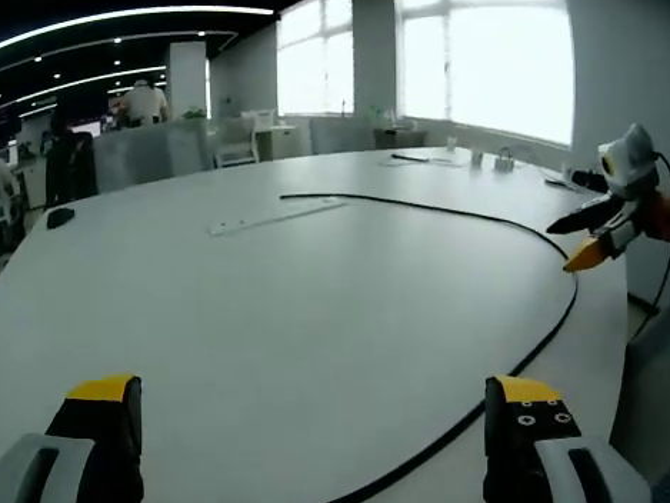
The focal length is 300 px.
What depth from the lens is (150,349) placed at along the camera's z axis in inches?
9.18

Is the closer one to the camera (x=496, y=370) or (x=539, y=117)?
(x=496, y=370)

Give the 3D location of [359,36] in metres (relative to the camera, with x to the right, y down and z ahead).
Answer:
(0.321, -2.419, 2.785)

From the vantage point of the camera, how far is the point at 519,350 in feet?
0.81

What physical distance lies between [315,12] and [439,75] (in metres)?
2.19

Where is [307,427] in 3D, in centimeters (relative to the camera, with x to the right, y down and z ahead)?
(-1.7, 12.2, 18.4)

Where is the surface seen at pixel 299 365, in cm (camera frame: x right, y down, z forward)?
(-2.9, 9.5, 23.8)

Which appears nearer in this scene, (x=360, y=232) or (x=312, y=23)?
(x=360, y=232)

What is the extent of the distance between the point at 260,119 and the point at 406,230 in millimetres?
3307

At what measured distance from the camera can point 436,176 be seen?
0.94 metres

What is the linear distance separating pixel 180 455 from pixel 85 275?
341 mm

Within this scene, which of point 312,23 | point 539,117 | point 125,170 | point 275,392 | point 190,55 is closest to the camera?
point 275,392

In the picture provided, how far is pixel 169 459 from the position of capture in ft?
0.47

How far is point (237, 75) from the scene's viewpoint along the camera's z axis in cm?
509.7

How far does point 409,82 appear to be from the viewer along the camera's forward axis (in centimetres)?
262.4

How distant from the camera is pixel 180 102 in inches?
185.82

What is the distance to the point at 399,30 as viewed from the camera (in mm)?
2419

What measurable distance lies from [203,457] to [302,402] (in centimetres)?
8.4

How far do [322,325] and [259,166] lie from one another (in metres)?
0.89

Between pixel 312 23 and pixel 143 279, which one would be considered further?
pixel 312 23

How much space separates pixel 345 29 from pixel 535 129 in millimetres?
2471

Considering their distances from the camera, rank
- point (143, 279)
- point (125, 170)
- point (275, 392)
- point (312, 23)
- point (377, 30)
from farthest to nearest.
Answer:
point (312, 23) → point (377, 30) → point (125, 170) → point (143, 279) → point (275, 392)

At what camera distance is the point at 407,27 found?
7.745 feet
